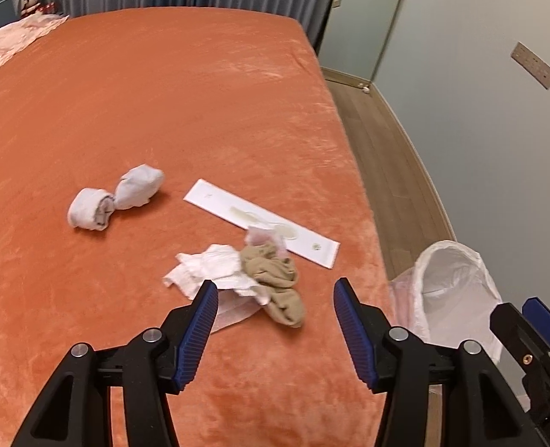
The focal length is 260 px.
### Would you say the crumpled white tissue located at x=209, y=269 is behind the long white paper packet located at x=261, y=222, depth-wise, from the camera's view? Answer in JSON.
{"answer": false}

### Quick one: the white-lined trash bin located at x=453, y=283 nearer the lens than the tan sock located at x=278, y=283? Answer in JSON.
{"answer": false}

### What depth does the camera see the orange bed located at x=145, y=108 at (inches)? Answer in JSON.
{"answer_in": 18}

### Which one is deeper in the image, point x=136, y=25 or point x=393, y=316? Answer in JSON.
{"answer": "point x=136, y=25"}

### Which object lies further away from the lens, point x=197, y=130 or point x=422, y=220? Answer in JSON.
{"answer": "point x=422, y=220"}

